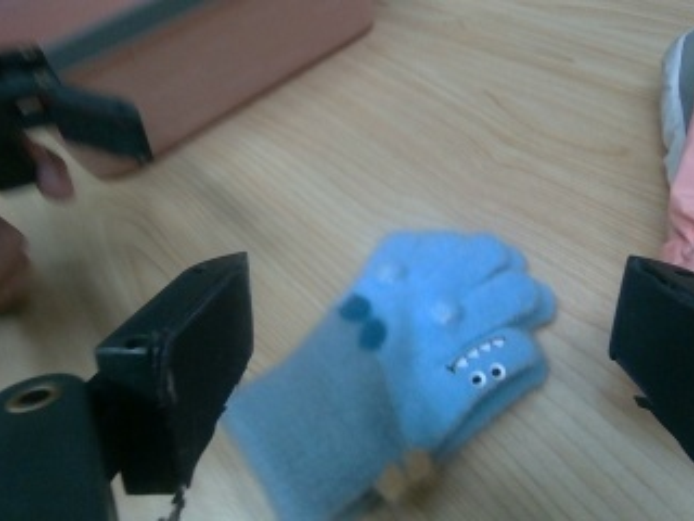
**hey which is further back, pixel (621, 252) or pixel (447, 174)**
Pixel (447, 174).

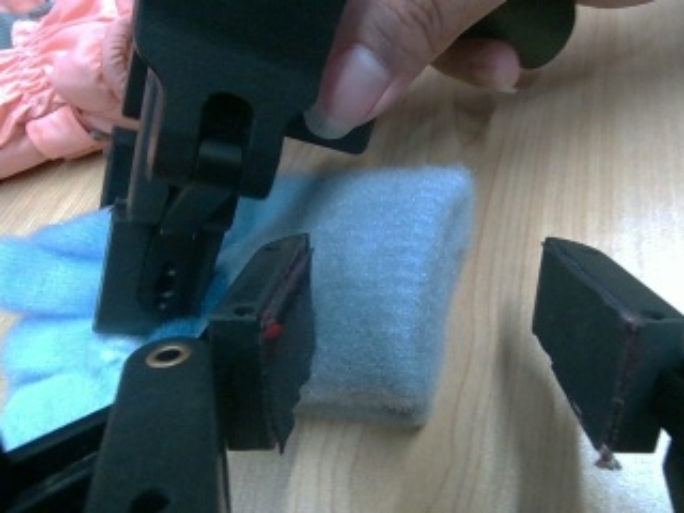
**hey which is further back, pixel (129, 90) or pixel (336, 452)**
Pixel (129, 90).

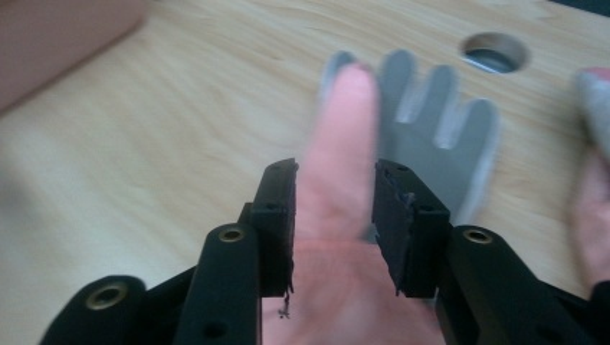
**hey which is further back, pixel (599, 105) or pixel (475, 26)**
Pixel (475, 26).

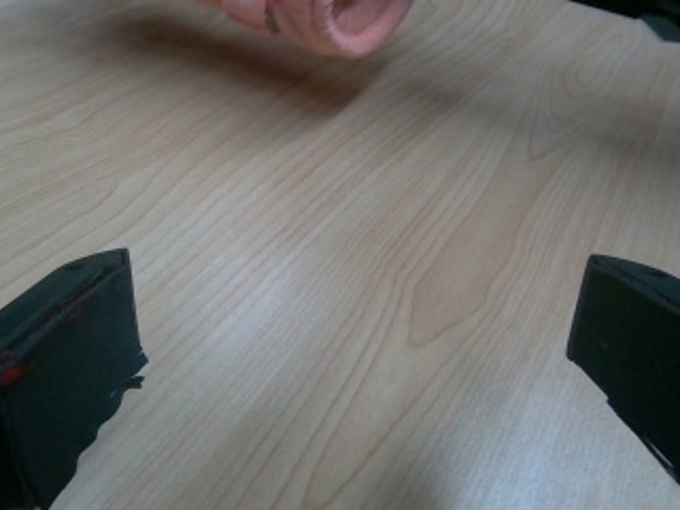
**hey which is further back, pixel (440, 266) or pixel (109, 394)**
Pixel (440, 266).

